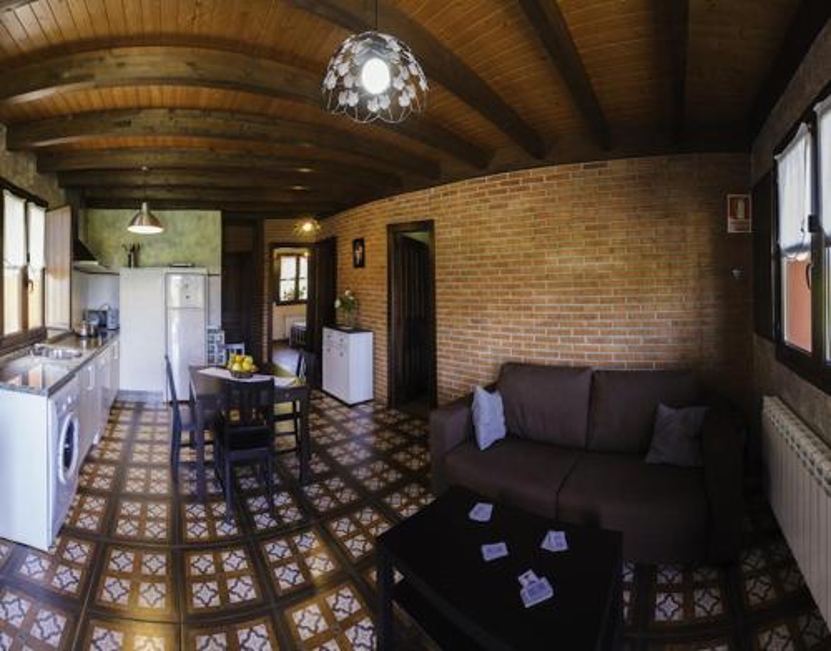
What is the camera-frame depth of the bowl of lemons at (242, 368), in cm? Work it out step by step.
Opposite edges: (226, 367), (257, 367)
Physical size across the view ≈ 24.0 cm
Size in the image = 257 - 226 = 31 px
Focal length ≈ 440 px
Depth = focal length × physical size / size in the image = 440 × 24.0 / 31 = 340.6 cm
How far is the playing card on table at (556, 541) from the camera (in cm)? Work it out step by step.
Opposite edges: (540, 545), (568, 545)
Physical size across the view ≈ 11.3 cm
Size in the image = 568 - 540 = 28 px
Depth = focal length × physical size / size in the image = 440 × 11.3 / 28 = 177.6 cm
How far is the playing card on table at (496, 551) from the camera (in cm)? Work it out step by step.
Opposite edges: (481, 553), (508, 549)
Physical size across the view ≈ 10.6 cm
Size in the image = √((508 - 481)² + (553 - 549)²) = 27 px
Depth = focal length × physical size / size in the image = 440 × 10.6 / 27 = 172.7 cm
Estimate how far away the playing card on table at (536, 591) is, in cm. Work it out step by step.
Opposite edges: (521, 599), (551, 586)
Physical size across the view ≈ 11.4 cm
Size in the image = √((551 - 521)² + (599 - 586)²) = 33 px
Depth = focal length × physical size / size in the image = 440 × 11.4 / 33 = 152.0 cm
